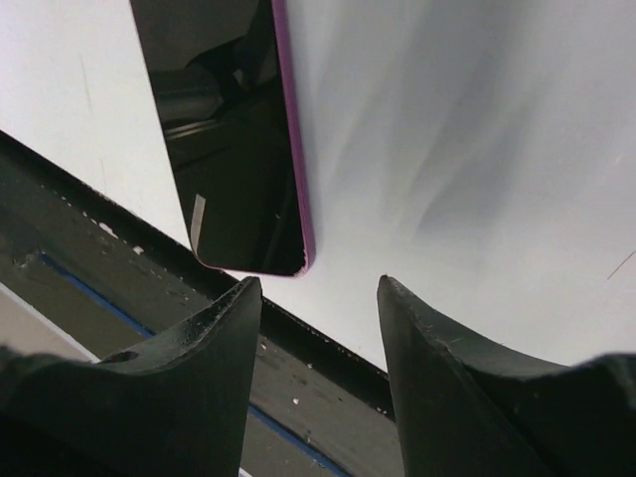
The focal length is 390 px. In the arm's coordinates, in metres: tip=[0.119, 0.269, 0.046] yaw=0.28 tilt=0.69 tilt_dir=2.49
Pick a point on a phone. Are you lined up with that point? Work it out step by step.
Phone: pixel (217, 55)
Spot straight below the gripper: (346, 250)
Error right in the picture ≈ -0.054 m
Error up in the picture ≈ 0.082 m
Picture right, in the arm's axes = (cos(yaw), sin(yaw)) = (cos(0.28), sin(0.28)) = (0.961, 0.276)
Picture up, in the arm's axes = (-sin(yaw), cos(yaw)) = (-0.276, 0.961)
Move = error right * picture right + error up * picture up = -0.054 * (0.961, 0.276) + 0.082 * (-0.276, 0.961) = (-0.075, 0.064) m
Target = tip + move = (0.119, 0.269) + (-0.075, 0.064) = (0.044, 0.333) m
Distance to move = sqrt((-0.075)^2 + 0.064^2) = 0.099 m
Lined up (within 0.02 m)? 0.099 >= 0.02, so no
